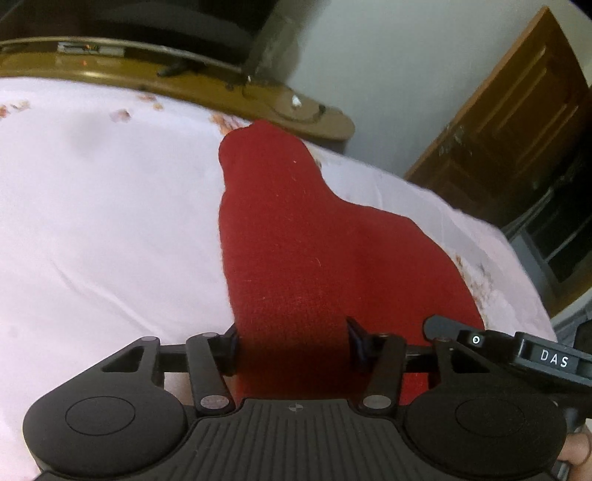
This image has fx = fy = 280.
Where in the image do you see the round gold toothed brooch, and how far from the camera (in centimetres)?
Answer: round gold toothed brooch not visible
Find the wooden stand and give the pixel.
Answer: [222, 89]
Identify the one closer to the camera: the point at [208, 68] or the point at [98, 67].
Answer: the point at [98, 67]
